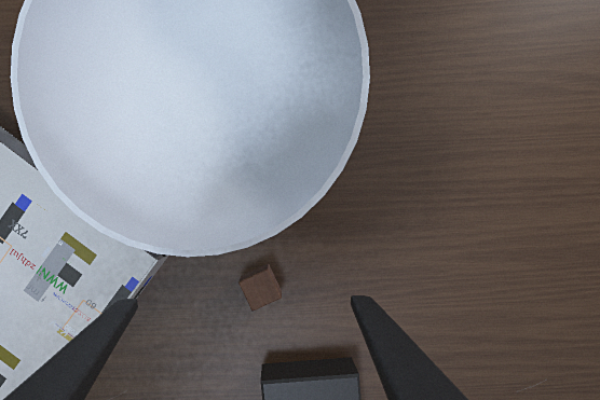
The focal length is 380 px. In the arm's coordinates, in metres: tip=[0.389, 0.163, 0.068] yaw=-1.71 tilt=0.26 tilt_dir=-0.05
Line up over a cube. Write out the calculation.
Cube: pixel (260, 287)
Where the gripper would land: (257, 260)
Offset right in the image ~ 0.003 m
Offset up in the image ~ -0.012 m
Image right, in the arm's axes = (cos(yaw), sin(yaw)) = (cos(-1.71), sin(-1.71)) = (-0.139, -0.990)
Image up, in the arm's axes = (-sin(yaw), cos(yaw)) = (0.990, -0.139)
Move = offset right * image right + offset up * image up = 0.003 * (-0.139, -0.990) + (-0.012) * (0.990, -0.139) = (-0.012, -0.001) m
New position = tip + move = (0.389, 0.163) + (-0.012, -0.001) = (0.377, 0.162) m
Distance to move = sqrt((-0.012)**2 + (-0.001)**2) = 0.012 m
Already lined up (within 0.02 m)? 0.012 < 0.02, so yes
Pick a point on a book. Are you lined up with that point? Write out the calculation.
Book: pixel (4, 271)
Where the gripper would land: (257, 260)
Offset right in the image ~ -0.131 m
Offset up in the image ~ -0.001 m
Image right, in the arm's axes = (cos(yaw), sin(yaw)) = (cos(-1.71), sin(-1.71)) = (-0.139, -0.990)
Image up, in the arm's axes = (-sin(yaw), cos(yaw)) = (0.990, -0.139)
Move = offset right * image right + offset up * image up = -0.131 * (-0.139, -0.990) + (-0.001) * (0.990, -0.139) = (0.017, 0.130) m
New position = tip + move = (0.389, 0.163) + (0.017, 0.130) = (0.406, 0.293) m
Distance to move = sqrt(0.017**2 + 0.130**2) = 0.131 m
Lined up (within 0.02 m)? 0.131 >= 0.02, so no
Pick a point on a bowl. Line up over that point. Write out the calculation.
Bowl: pixel (190, 96)
Where the gripper would land: (257, 260)
Offset right in the image ~ -0.034 m
Offset up in the image ~ 0.091 m
Image right, in the arm's axes = (cos(yaw), sin(yaw)) = (cos(-1.71), sin(-1.71)) = (-0.139, -0.990)
Image up, in the arm's axes = (-sin(yaw), cos(yaw)) = (0.990, -0.139)
Move = offset right * image right + offset up * image up = -0.034 * (-0.139, -0.990) + 0.091 * (0.990, -0.139) = (0.095, 0.021) m
New position = tip + move = (0.389, 0.163) + (0.095, 0.021) = (0.484, 0.184) m
Distance to move = sqrt(0.095**2 + 0.021**2) = 0.097 m
Already lined up (within 0.02 m)? 0.097 >= 0.02, so no
